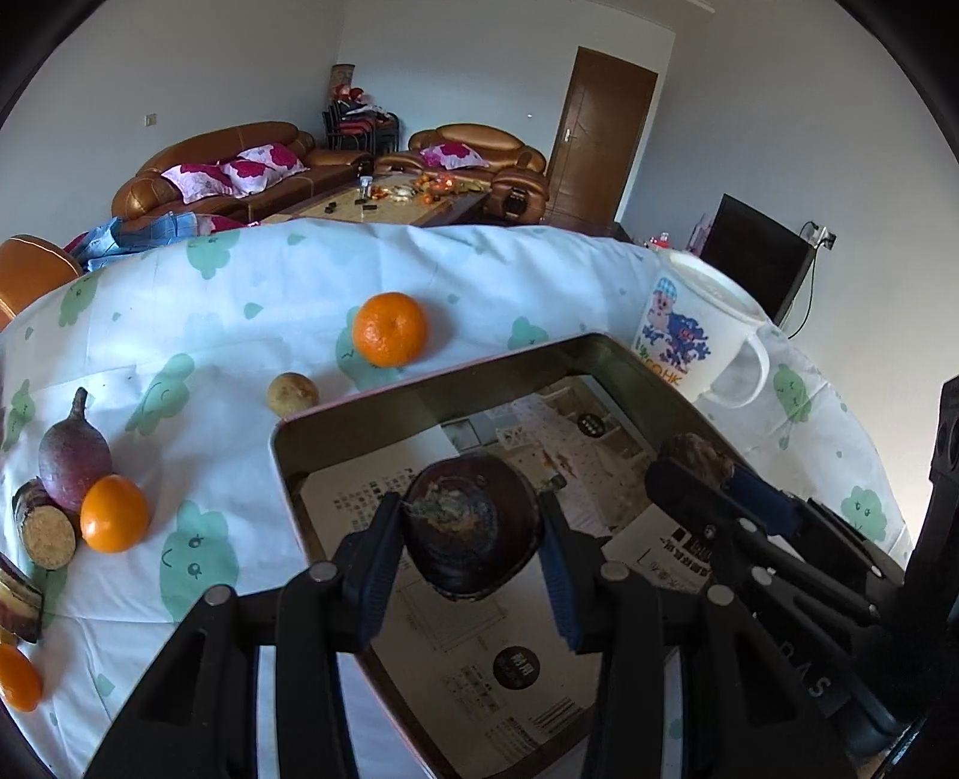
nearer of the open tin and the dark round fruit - The dark round fruit
